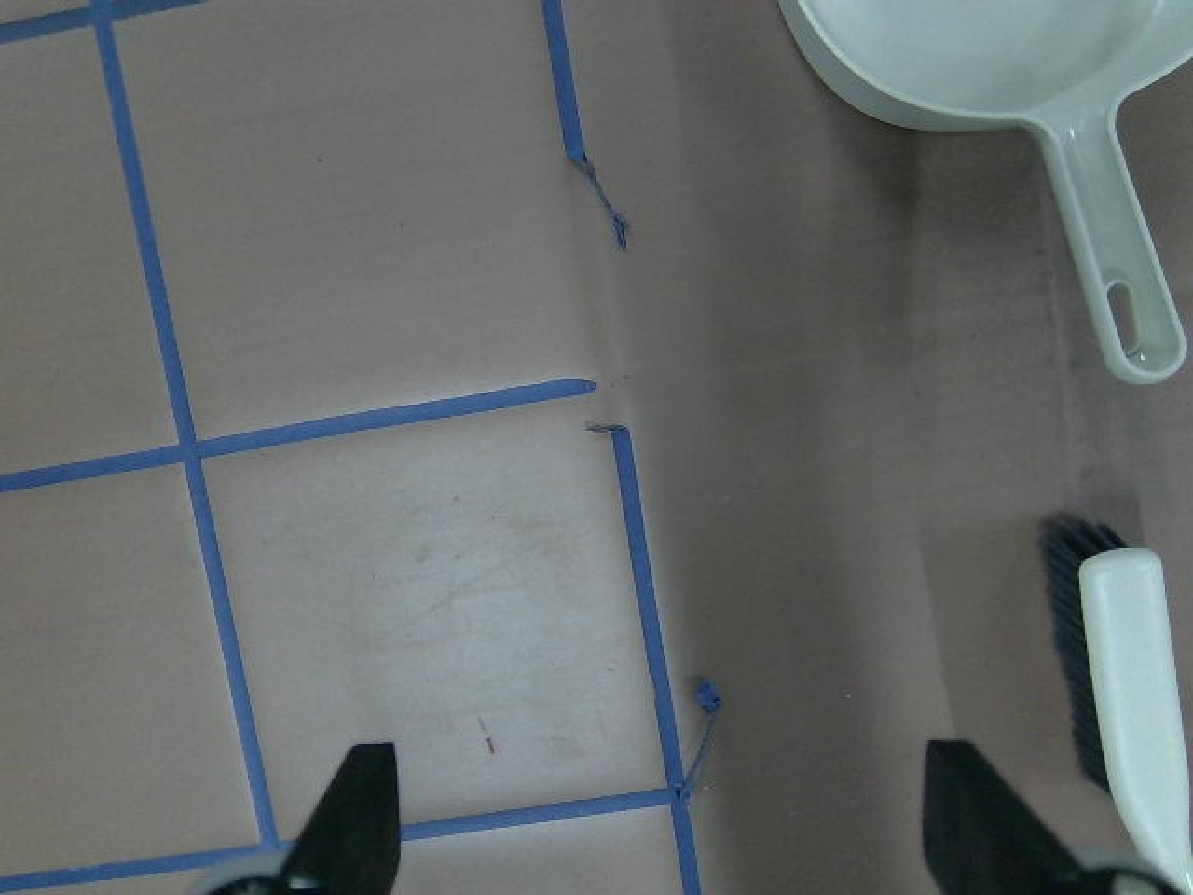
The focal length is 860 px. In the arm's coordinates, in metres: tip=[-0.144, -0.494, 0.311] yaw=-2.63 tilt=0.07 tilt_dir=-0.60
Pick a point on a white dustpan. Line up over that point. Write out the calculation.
White dustpan: pixel (1046, 66)
Where the gripper would land: (647, 526)
Error right in the image: about 0.212 m
Error up in the image: about 0.237 m
Image right, in the arm's axes = (cos(yaw), sin(yaw)) = (cos(-2.63), sin(-2.63)) = (-0.872, -0.490)
Image up, in the arm's axes = (-sin(yaw), cos(yaw)) = (0.490, -0.872)
Move = error right * image right + error up * image up = 0.212 * (-0.872, -0.490) + 0.237 * (0.490, -0.872) = (-0.069, -0.311) m
Goal = tip + move = (-0.144, -0.494) + (-0.069, -0.311) = (-0.213, -0.805) m
Distance to move = sqrt((-0.069)^2 + (-0.311)^2) = 0.319 m
Lined up already (within 0.02 m)? 0.319 >= 0.02, so no
